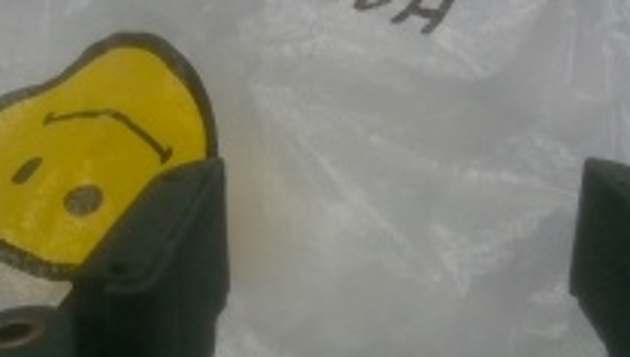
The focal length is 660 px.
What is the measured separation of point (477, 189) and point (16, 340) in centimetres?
17.0

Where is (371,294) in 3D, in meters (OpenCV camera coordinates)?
(0.017, 0.034, 0.194)

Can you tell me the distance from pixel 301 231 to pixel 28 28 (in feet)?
0.59

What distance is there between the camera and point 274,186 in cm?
21.9

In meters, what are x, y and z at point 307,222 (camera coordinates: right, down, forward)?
(-0.002, 0.014, 0.211)

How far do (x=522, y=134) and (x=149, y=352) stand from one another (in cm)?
18.2

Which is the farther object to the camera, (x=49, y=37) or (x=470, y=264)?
(x=49, y=37)

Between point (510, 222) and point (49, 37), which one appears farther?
point (49, 37)

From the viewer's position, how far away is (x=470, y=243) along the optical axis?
0.660ft

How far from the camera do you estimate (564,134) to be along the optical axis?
223 mm

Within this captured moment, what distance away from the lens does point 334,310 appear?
0.19 m

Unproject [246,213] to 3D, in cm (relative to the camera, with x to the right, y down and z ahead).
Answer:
(-2.2, 1.1, 21.5)

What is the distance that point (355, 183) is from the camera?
0.22 metres

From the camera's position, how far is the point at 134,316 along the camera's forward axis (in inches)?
2.77

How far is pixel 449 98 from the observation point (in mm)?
230

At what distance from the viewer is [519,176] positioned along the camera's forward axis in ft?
0.71

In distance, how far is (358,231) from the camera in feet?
0.68

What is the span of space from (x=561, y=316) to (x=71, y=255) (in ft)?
0.48

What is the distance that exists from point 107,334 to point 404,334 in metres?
0.13
